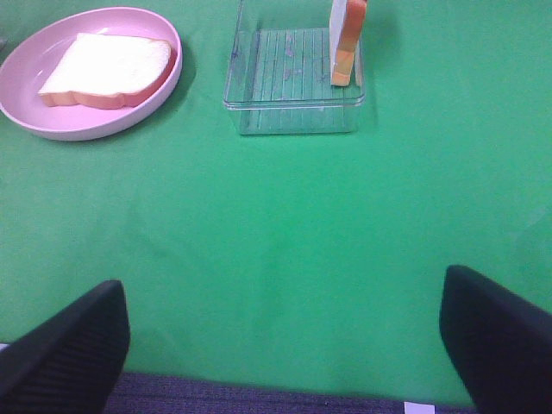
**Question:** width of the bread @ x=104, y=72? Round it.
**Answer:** The width of the bread @ x=104, y=72 is 12 centimeters.

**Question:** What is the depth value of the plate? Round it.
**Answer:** Measured from the camera, the plate is 51 centimeters away.

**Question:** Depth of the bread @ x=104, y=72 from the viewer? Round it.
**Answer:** The estimated depth of the bread @ x=104, y=72 from the camera is 46 centimeters.

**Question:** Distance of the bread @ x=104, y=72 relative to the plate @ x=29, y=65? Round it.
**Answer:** The straight-line distance between the plate @ x=29, y=65 and the bread @ x=104, y=72 is 12 centimeters.

